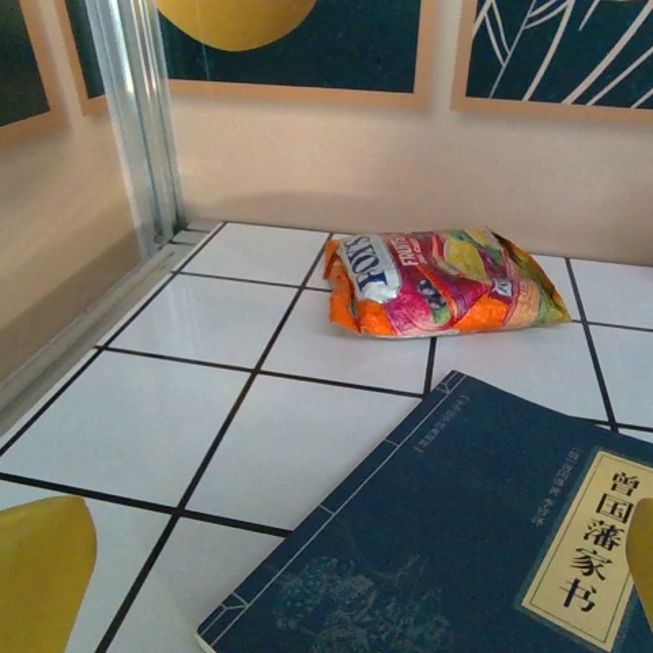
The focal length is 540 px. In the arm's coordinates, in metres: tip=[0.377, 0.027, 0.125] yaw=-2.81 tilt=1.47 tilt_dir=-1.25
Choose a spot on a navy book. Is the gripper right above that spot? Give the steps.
Navy book: pixel (436, 546)
Going straight down, the gripper lands: below the image
Offset right in the image ~ 0.035 m
Offset up in the image ~ 0.074 m
Image right, in the arm's axes = (cos(yaw), sin(yaw)) = (cos(-2.81), sin(-2.81)) = (-0.946, -0.326)
Image up, in the arm's axes = (-sin(yaw), cos(yaw)) = (0.326, -0.946)
Move = offset right * image right + offset up * image up = 0.035 * (-0.946, -0.326) + 0.074 * (0.326, -0.946) = (-0.009, -0.081) m
New position = tip + move = (0.377, 0.027) + (-0.009, -0.081) = (0.368, -0.054) m
Distance to move = sqrt((-0.009)**2 + (-0.081)**2) = 0.081 m
Lined up (within 0.02 m)? 0.081 >= 0.02, so no
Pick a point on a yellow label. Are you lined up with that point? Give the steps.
Yellow label: pixel (597, 538)
Going straight down, the gripper lands: below the image
Offset right in the image ~ 0.100 m
Offset up in the image ~ 0.076 m
Image right, in the arm's axes = (cos(yaw), sin(yaw)) = (cos(-2.81), sin(-2.81)) = (-0.946, -0.326)
Image up, in the arm's axes = (-sin(yaw), cos(yaw)) = (0.326, -0.946)
Move = offset right * image right + offset up * image up = 0.100 * (-0.946, -0.326) + 0.076 * (0.326, -0.946) = (-0.070, -0.104) m
New position = tip + move = (0.377, 0.027) + (-0.070, -0.104) = (0.307, -0.077) m
Distance to move = sqrt((-0.070)**2 + (-0.104)**2) = 0.125 m
Lined up (within 0.02 m)? 0.125 >= 0.02, so no
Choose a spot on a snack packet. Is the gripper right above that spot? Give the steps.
Snack packet: pixel (442, 285)
Going straight down, the gripper lands: below the image
Offset right in the image ~ 0.057 m
Offset up in the image ~ 0.239 m
Image right, in the arm's axes = (cos(yaw), sin(yaw)) = (cos(-2.81), sin(-2.81)) = (-0.946, -0.326)
Image up, in the arm's axes = (-sin(yaw), cos(yaw)) = (0.326, -0.946)
Move = offset right * image right + offset up * image up = 0.057 * (-0.946, -0.326) + 0.239 * (0.326, -0.946) = (0.024, -0.245) m
New position = tip + move = (0.377, 0.027) + (0.024, -0.245) = (0.401, -0.218) m
Distance to move = sqrt(0.024**2 + (-0.245)**2) = 0.246 m
Lined up (within 0.02 m)? 0.246 >= 0.02, so no
